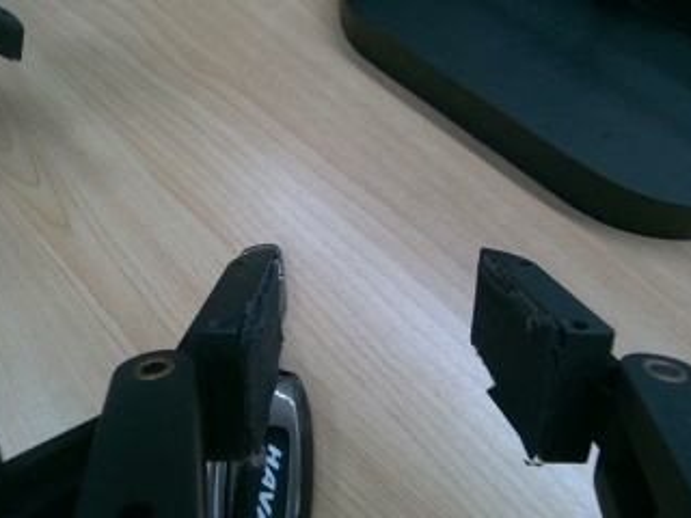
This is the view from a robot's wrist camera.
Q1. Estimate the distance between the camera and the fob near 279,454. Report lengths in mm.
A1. 186 millimetres

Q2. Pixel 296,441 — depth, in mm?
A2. 186 millimetres

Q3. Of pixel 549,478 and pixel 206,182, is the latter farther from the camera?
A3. yes

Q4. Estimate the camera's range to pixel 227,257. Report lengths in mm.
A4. 241 millimetres

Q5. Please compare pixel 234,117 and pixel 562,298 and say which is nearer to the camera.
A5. pixel 562,298

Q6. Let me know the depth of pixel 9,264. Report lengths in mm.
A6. 248 millimetres

